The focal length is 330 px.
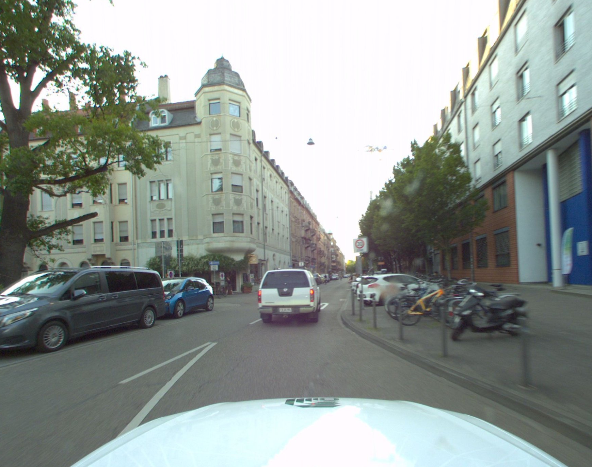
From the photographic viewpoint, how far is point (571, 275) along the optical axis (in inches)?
608

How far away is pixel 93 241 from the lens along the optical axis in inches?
1270

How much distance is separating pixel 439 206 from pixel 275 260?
2567 cm

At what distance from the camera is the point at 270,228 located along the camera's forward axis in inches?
1630

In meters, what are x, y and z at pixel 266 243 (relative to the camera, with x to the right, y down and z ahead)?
(-3.54, 1.27, 39.75)

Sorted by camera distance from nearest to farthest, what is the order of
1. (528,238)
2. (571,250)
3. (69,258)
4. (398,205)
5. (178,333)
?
(178,333)
(571,250)
(528,238)
(398,205)
(69,258)

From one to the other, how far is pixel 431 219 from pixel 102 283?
21281mm

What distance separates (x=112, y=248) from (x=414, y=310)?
3143 cm

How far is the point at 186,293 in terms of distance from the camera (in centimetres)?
1319

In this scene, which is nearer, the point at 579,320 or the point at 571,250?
the point at 579,320

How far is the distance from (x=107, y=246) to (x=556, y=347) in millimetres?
34508

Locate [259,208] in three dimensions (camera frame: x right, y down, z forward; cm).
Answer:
(-405, -255, 3738)

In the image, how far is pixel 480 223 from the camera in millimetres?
20438

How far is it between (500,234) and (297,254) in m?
36.7

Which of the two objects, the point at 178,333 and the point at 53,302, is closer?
the point at 53,302

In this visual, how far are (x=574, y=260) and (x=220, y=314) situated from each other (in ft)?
54.4

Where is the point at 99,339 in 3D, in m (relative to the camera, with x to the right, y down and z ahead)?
(-5.10, 2.74, 8.46)

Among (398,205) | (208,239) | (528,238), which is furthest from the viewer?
(208,239)

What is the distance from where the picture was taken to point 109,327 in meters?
8.71

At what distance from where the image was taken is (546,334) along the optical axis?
6.05 m

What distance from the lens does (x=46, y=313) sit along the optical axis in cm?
703

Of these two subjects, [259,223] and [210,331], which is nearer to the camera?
[210,331]

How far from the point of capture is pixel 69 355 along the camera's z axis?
6650 mm
